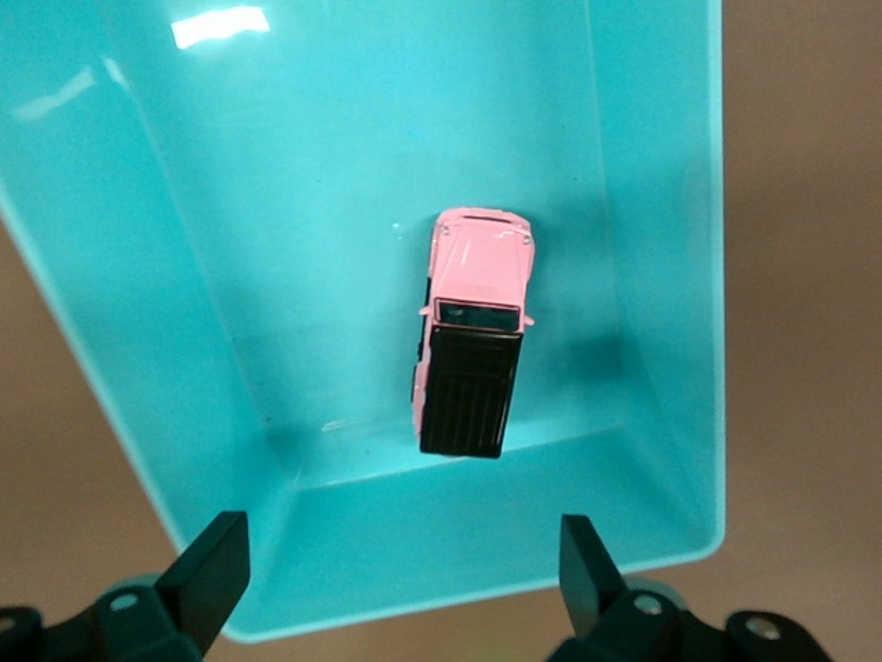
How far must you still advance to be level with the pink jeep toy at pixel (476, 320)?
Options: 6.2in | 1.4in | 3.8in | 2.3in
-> 3.8in
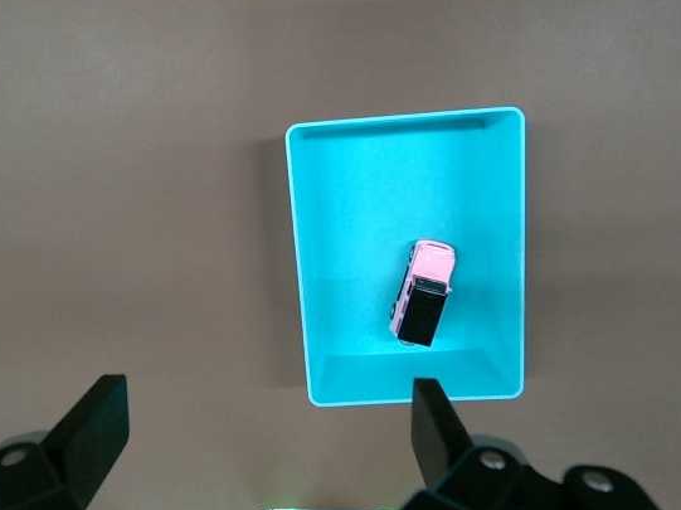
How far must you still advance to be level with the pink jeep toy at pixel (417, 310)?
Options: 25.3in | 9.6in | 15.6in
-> 15.6in
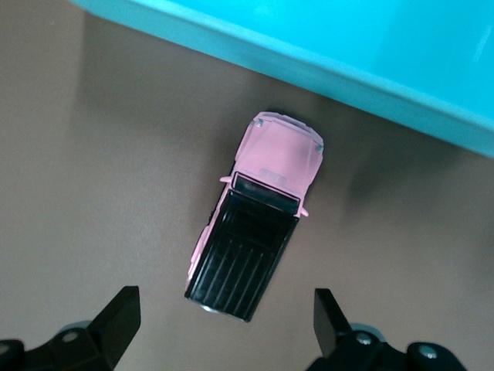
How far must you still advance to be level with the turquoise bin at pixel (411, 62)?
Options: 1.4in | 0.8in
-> 1.4in
